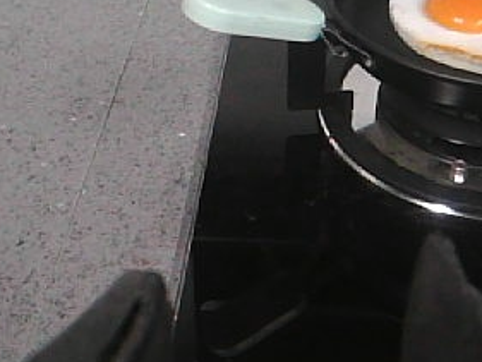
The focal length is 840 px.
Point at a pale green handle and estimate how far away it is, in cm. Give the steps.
Pixel: (220, 6)
Edges: (182, 2), (323, 20)
Span in pixels = sqrt((323 - 182)^2 + (20 - 2)^2) = 142 px
Real span: about 6.1 cm
Distance = focal length * real span / span in pixels = 840 * 6.1 / 142 = 36.1 cm
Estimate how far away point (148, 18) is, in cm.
56.1
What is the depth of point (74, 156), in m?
0.449
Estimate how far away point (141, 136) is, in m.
0.463
